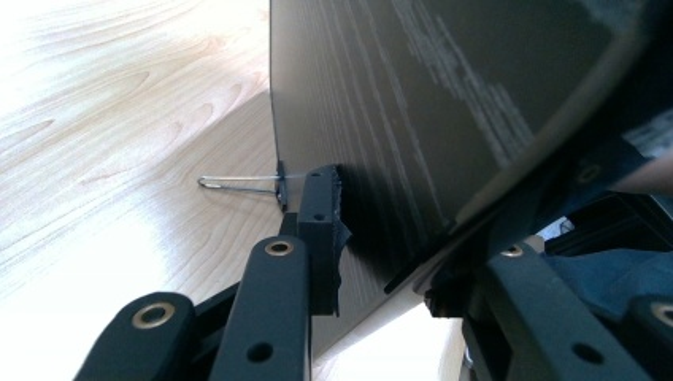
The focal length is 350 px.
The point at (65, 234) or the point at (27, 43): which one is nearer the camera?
The point at (65, 234).
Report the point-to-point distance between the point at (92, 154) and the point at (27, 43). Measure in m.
0.124 m.
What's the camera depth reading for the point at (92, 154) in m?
0.271 m.
